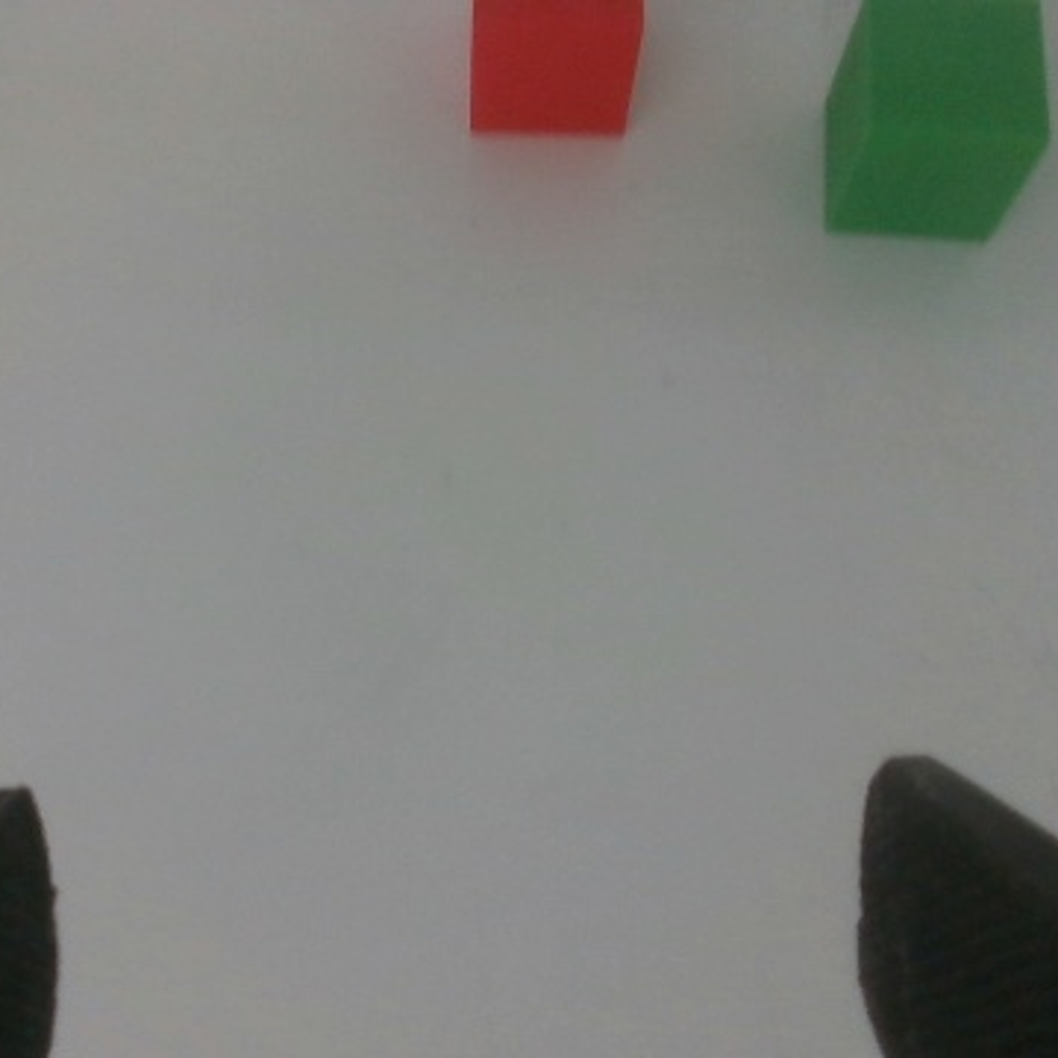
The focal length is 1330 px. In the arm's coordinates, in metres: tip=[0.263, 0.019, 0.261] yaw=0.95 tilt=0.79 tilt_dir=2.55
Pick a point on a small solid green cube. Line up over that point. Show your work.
Small solid green cube: pixel (933, 116)
Where the gripper would land: (502, 1014)
Error right in the picture ≈ 0.134 m
Error up in the picture ≈ 0.225 m
Picture right, in the arm's axes = (cos(yaw), sin(yaw)) = (cos(0.95), sin(0.95)) = (0.582, 0.813)
Picture up, in the arm's axes = (-sin(yaw), cos(yaw)) = (-0.813, 0.582)
Move = error right × picture right + error up × picture up = 0.134 × (0.582, 0.813) + 0.225 × (-0.813, 0.582) = (-0.105, 0.240) m
Target = tip + move = (0.263, 0.019) + (-0.105, 0.240) = (0.158, 0.259) m
Length of the move = √((-0.105)² + 0.240²) = 0.262 m
Already lined up (within 0.02 m)? 0.262 ≥ 0.02, so no
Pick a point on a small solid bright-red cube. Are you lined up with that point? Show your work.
Small solid bright-red cube: pixel (556, 63)
Where the gripper would land: (502, 1014)
Error right in the picture ≈ 0.034 m
Error up in the picture ≈ 0.270 m
Picture right, in the arm's axes = (cos(yaw), sin(yaw)) = (cos(0.95), sin(0.95)) = (0.582, 0.813)
Picture up, in the arm's axes = (-sin(yaw), cos(yaw)) = (-0.813, 0.582)
Move = error right × picture right + error up × picture up = 0.034 × (0.582, 0.813) + 0.270 × (-0.813, 0.582) = (-0.200, 0.185) m
Target = tip + move = (0.263, 0.019) + (-0.200, 0.185) = (0.063, 0.204) m
Length of the move = √((-0.200)² + 0.185²) = 0.272 m
Lined up (within 0.02 m)? 0.272 ≥ 0.02, so no
